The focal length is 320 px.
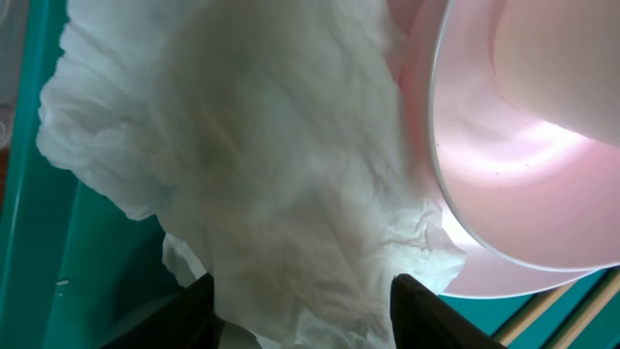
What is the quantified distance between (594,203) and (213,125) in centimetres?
16.2

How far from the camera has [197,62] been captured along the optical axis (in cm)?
9.7

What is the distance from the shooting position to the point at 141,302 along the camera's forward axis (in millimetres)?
149

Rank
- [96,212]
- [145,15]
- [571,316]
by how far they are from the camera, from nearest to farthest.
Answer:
[145,15] < [96,212] < [571,316]

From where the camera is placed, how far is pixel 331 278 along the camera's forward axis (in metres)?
0.103

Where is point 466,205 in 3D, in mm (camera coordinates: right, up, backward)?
(62, -12, -125)

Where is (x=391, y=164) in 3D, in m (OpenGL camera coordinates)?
(0.026, 0.004, -0.102)

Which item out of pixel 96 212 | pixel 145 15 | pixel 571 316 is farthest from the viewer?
pixel 571 316

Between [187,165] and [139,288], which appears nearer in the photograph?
[187,165]

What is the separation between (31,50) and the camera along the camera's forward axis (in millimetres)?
98

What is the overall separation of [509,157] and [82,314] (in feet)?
0.679

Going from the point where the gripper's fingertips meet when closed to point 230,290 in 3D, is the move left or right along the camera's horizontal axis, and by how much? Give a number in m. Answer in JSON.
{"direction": "left", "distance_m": 0.025}

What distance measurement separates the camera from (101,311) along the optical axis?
0.149m

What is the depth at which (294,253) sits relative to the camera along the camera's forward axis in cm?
10.2

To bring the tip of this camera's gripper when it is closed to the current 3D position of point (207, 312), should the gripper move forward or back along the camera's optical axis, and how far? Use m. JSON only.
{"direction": "back", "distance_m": 0.017}

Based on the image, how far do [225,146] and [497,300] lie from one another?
0.170 m

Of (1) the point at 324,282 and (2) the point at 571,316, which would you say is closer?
(1) the point at 324,282

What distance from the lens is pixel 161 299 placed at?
149 millimetres

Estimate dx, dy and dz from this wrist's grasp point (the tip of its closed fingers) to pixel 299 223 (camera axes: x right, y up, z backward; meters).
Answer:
(-0.003, 0.018, -0.006)

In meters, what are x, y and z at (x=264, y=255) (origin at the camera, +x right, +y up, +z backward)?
(-0.015, -0.026, -0.102)

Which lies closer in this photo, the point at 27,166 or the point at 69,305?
the point at 27,166

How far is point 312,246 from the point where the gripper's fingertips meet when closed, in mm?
13

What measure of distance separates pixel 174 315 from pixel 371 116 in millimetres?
75

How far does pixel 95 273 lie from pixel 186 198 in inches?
2.97

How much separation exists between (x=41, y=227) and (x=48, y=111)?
52 mm

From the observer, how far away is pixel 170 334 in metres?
0.059

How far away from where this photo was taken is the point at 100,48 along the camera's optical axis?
99 mm
